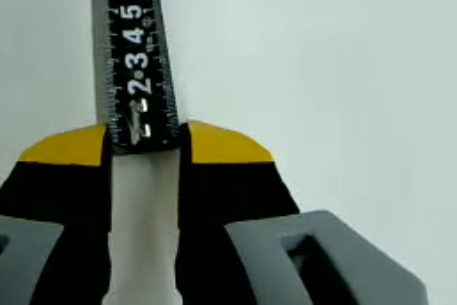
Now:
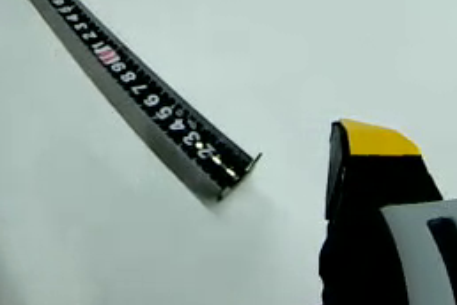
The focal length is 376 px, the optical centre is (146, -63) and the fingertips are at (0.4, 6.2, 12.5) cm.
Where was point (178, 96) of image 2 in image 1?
[158, 2]
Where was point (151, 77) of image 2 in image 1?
out of view
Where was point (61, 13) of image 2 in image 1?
out of view
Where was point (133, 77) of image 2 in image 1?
out of view
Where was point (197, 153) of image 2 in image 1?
[128, 83]
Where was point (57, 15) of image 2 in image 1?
out of view
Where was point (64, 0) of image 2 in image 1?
out of view
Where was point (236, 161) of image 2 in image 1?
[161, 122]
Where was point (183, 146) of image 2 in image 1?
[119, 65]
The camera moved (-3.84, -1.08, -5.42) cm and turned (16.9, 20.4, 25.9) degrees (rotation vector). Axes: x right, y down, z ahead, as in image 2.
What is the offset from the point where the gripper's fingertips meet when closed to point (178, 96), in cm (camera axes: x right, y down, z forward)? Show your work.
Same point in image 1: (158, 2)
Lens distortion: large, but it has little effect on this depth
Without the rotation = (158, 2) rotated by (-16.9, -20.4, -25.9) degrees = (78, 147)
Disparity in x = 78 - 178 = -100 px
Pixels from centre = 78 - 146 = -68 px
Depth = (focal length * move right - pixels from centre * move ahead) / disparity = (376 * (-3.84) - (-68) * (-5.42)) / (-100) = (-1443.84 - 368.56) / (-100) = -1812.4 / (-100) = 18.1 cm
Right of the camera: about 1.6 cm
Down from the camera: about 8.2 cm
Offset = (right, down, depth) - fingertips = (1.6, 8.2, 18.1) - (0.4, 6.2, 12.5) = (1.2, 2.0, 5.6) cm
Would the fingertips close on that exact spot? no
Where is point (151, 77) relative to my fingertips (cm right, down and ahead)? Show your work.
Same point in image 1: out of view, so can't triangulate
Estimated depth: about 19.1 cm
Right of the camera: about 0.2 cm
Down from the camera: about 7.5 cm
Offset = (right, down, depth) - fingertips = (0.2, 7.5, 19.1) - (0.4, 6.2, 12.5) = (-0.2, 1.3, 6.6) cm
Would the fingertips close on that exact spot? no
